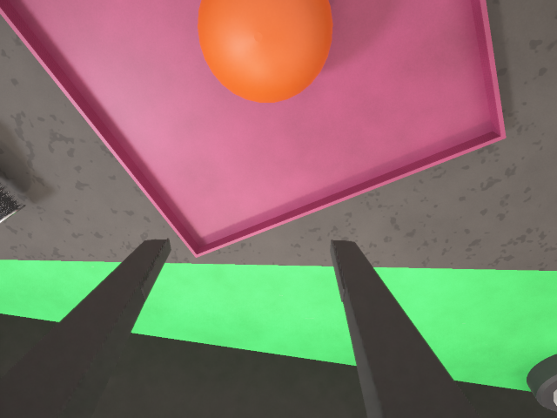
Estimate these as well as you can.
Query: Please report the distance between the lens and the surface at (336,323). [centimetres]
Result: 32.3 cm
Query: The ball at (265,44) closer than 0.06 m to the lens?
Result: no
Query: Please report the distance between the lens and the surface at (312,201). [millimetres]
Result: 246 mm
